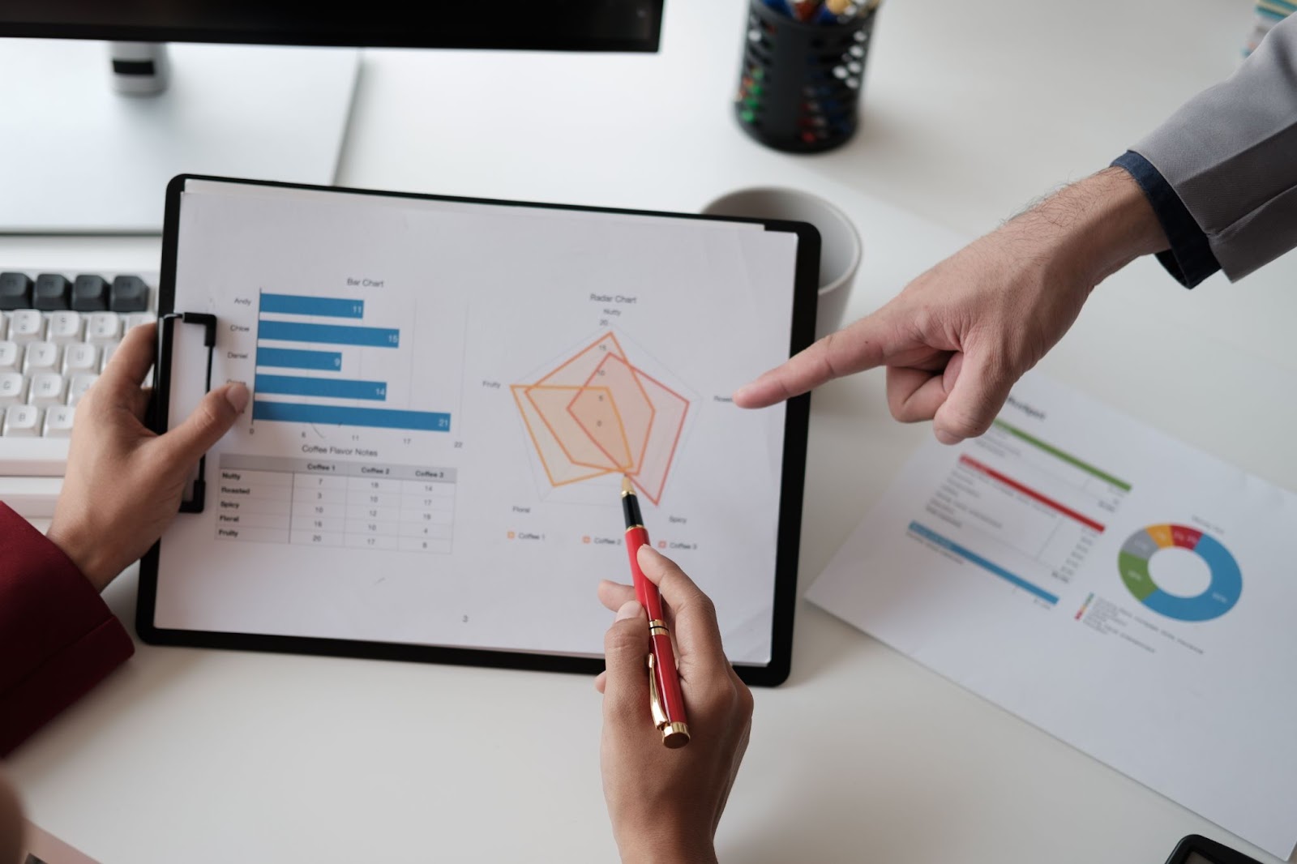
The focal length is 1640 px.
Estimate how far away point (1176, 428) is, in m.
0.900
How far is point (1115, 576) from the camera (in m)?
0.840
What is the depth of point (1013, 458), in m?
0.876
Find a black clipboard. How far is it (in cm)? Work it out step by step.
Position in the image: (462, 652)
Endpoints: (151, 425), (804, 471)
Span in the image = √((804 - 151)² + (471 - 425)²) = 655 px
True span ≈ 32.2 cm
Distance from the camera = focal length × true span / span in the image = 1640 × 32.2 / 655 = 80.6 cm
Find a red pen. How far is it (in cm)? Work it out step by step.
Position in the image: (658, 632)
Endpoints: (624, 476), (676, 746)
Span in the image = √((676 - 624)² + (746 - 476)²) = 275 px
True span ≈ 11.9 cm
Distance from the camera = focal length × true span / span in the image = 1640 × 11.9 / 275 = 71.0 cm
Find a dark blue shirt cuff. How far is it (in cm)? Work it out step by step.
Position in the image: (1174, 224)
Endpoints: (1132, 151), (1203, 279)
Span in the image = √((1203 - 1132)² + (279 - 151)²) = 146 px
True span ≈ 7.5 cm
Distance from the camera = focal length × true span / span in the image = 1640 × 7.5 / 146 = 84.2 cm
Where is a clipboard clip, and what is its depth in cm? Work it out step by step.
Position in the image: (207, 388)
Endpoints: (186, 313), (199, 510)
Span in the image = √((199 - 186)² + (510 - 313)²) = 197 px
True span ≈ 9.7 cm
Distance from the camera = focal length × true span / span in the image = 1640 × 9.7 / 197 = 80.8 cm
